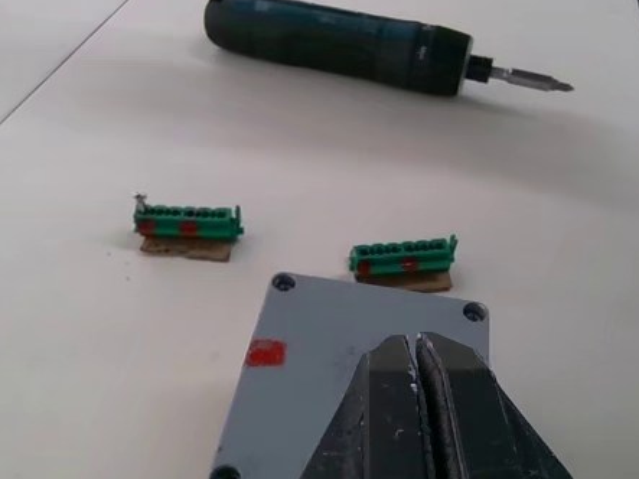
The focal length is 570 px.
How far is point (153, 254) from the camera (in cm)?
23.8
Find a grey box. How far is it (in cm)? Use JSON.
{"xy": [318, 326], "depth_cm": 16.1}
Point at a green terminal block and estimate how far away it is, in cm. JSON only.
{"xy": [430, 254], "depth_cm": 22.8}
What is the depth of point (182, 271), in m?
0.233
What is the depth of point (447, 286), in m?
0.234
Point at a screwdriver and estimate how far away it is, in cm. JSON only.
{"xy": [410, 55], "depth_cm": 30.7}
